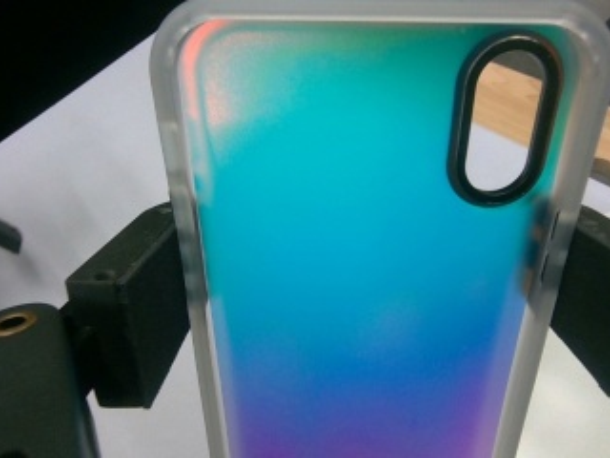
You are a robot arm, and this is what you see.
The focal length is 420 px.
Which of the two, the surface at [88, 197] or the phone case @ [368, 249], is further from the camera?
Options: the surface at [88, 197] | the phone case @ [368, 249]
the surface at [88, 197]
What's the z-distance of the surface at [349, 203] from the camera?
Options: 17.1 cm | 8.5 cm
8.5 cm
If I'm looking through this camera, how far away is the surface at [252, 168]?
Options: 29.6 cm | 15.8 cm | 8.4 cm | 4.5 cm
8.4 cm
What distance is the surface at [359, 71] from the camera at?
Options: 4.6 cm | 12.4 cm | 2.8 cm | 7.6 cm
7.6 cm
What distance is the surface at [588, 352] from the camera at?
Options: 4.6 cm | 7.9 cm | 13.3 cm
7.9 cm
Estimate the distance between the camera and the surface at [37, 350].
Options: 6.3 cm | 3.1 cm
6.3 cm
